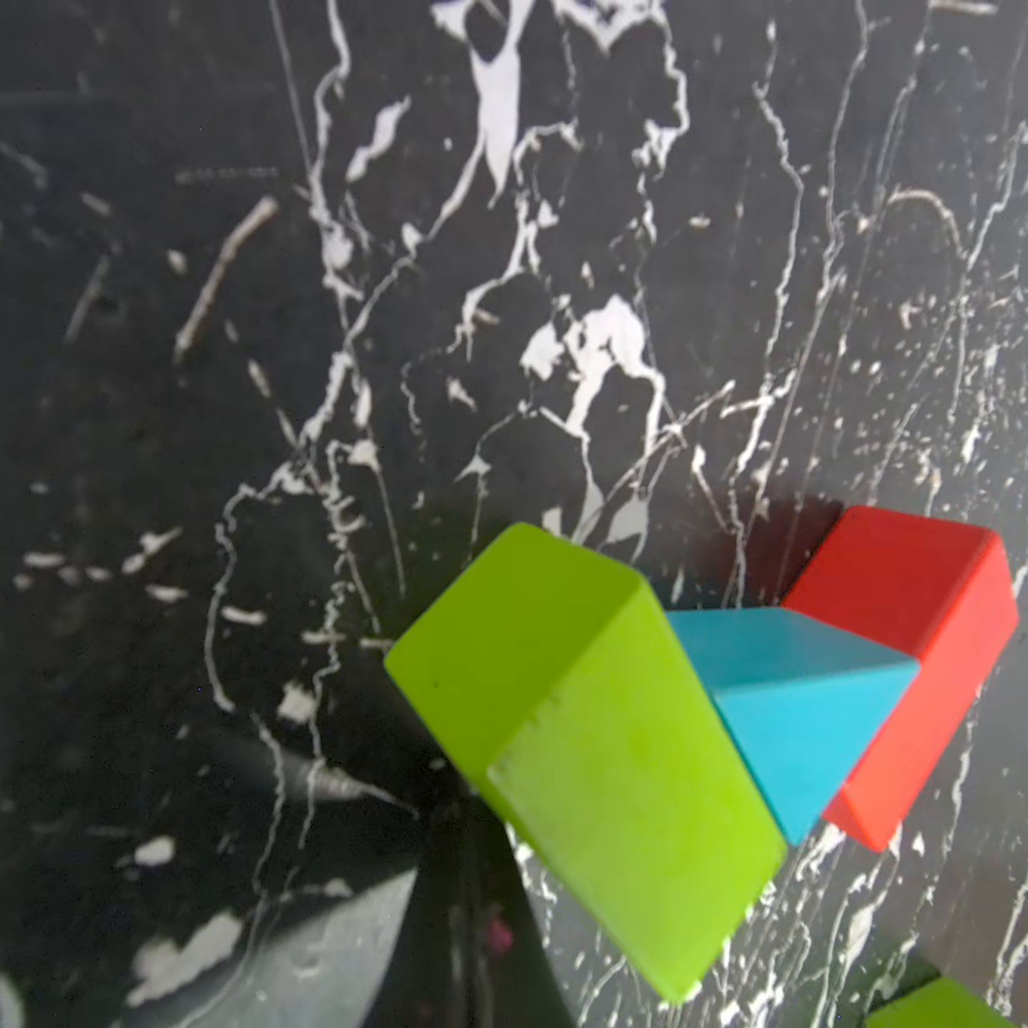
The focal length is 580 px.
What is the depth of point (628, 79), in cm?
8.6
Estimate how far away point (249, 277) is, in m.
0.068
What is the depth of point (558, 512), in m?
0.095
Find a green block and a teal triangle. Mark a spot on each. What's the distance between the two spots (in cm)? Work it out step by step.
Green block: pixel (540, 669), depth ≈ 6.7 cm
Teal triangle: pixel (803, 687), depth ≈ 8.5 cm
Offset across the image ≈ 4.2 cm
Depth offset = 8.5 - 6.7 = 1.8 cm
Straight-line distance = √(offset across the image² + depth offset²) = √(4.2² + 1.8²) = 4.6 cm
